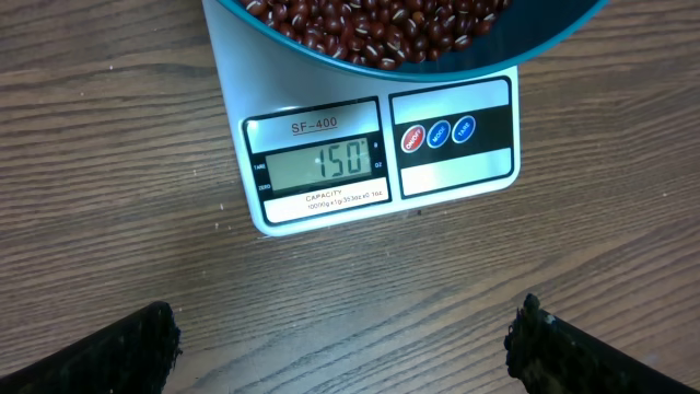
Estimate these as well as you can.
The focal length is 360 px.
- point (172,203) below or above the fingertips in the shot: above
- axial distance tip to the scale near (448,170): 11.3 cm
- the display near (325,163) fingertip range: 10.3 cm
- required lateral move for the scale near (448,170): right
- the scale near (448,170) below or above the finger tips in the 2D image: above
